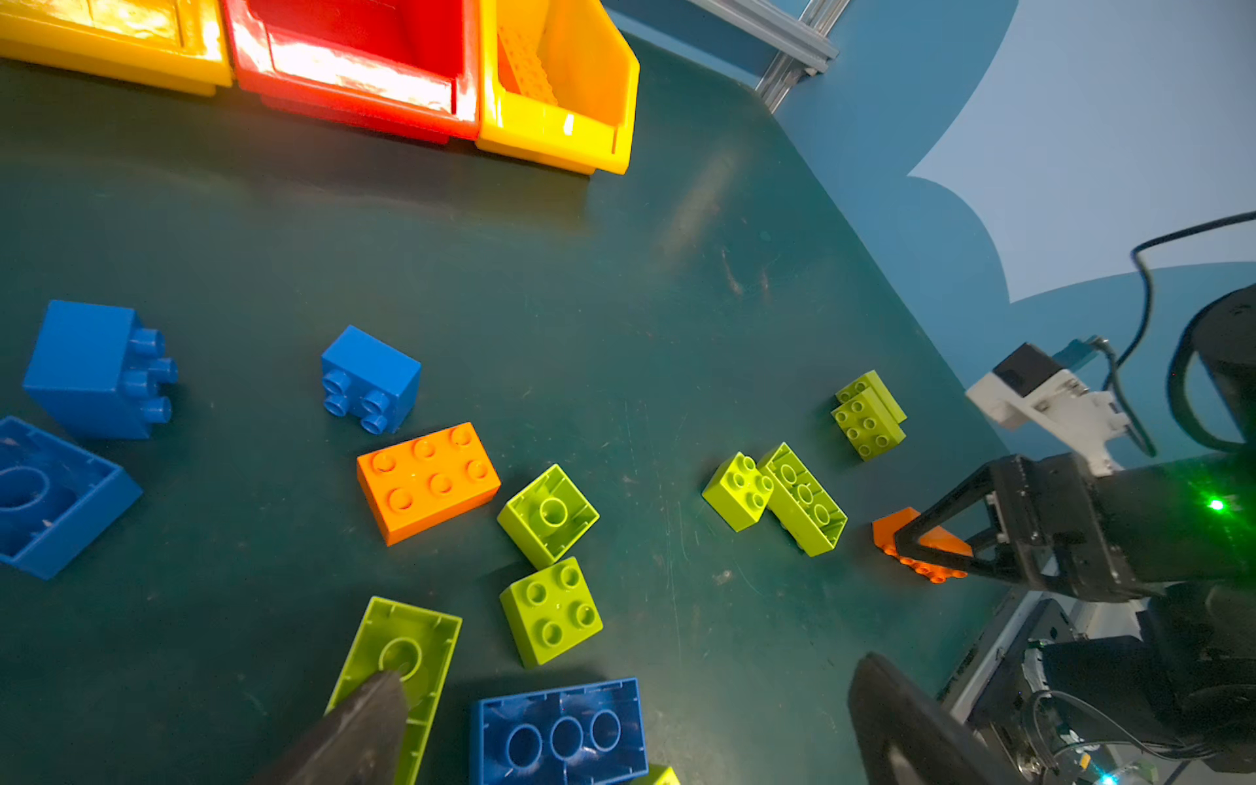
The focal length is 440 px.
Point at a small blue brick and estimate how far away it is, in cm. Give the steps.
Position in the image: (368, 371)
Edge pixels: (349, 413), (387, 344)
Apparent size = √((387 − 349)² + (413 − 344)²) = 79 px
Physical size ≈ 3.4 cm
Distance = focal length × physical size ÷ apparent size = 440 × 3.4 ÷ 79 = 18.9 cm
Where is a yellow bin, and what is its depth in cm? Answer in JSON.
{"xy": [560, 72], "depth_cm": 37.3}
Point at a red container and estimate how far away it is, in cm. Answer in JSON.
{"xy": [373, 63], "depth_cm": 23.4}
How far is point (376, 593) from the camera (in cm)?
17.1
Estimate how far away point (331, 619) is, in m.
0.16
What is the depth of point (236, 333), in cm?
18.8
